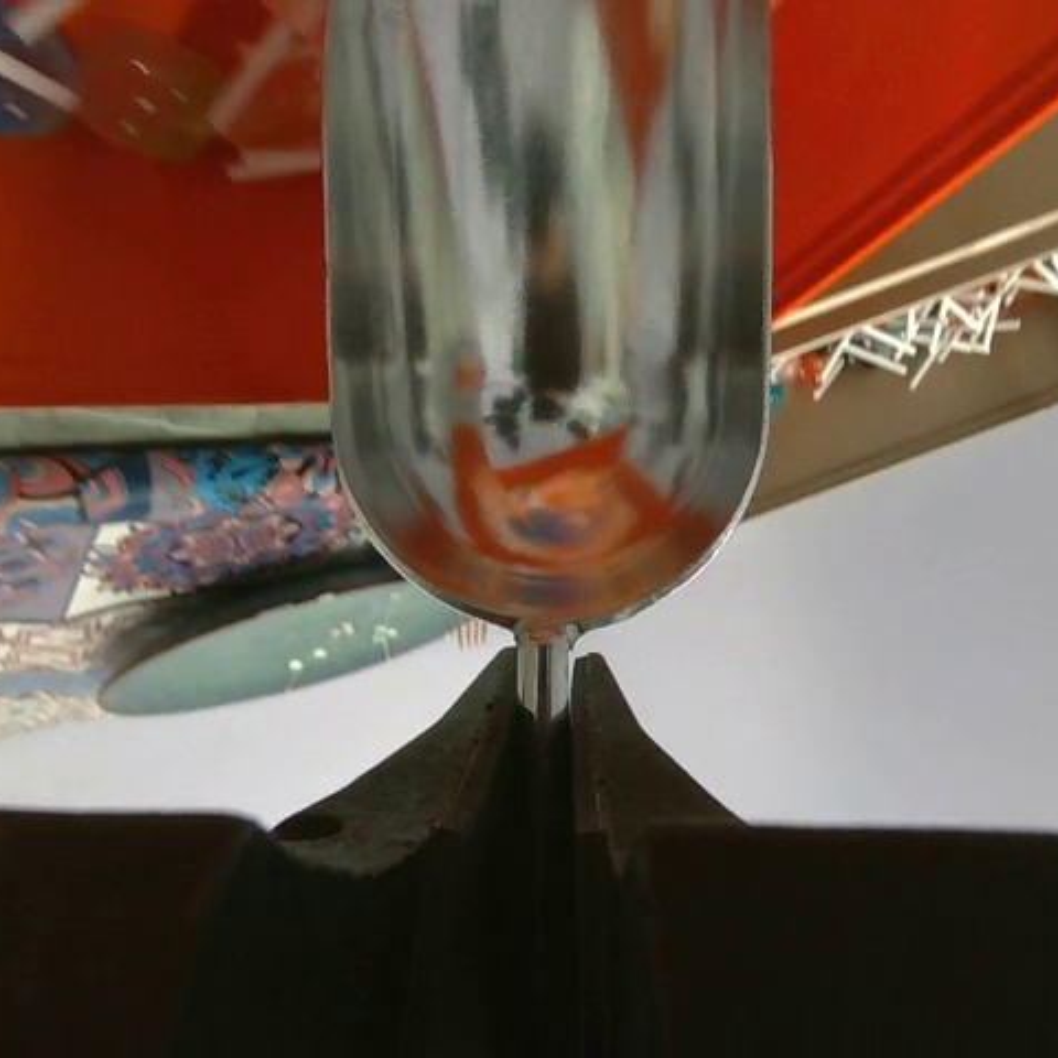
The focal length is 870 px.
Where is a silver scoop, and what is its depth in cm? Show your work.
Pixel: (545, 166)
Opposite edges: (331, 359), (765, 359)
Size in the image = 765 - 331 = 434 px
True size: about 5.7 cm
Depth = focal length * true size / size in the image = 870 * 5.7 / 434 = 11.4 cm
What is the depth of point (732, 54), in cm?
10.3
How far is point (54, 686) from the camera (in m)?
0.487
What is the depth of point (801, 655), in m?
0.621
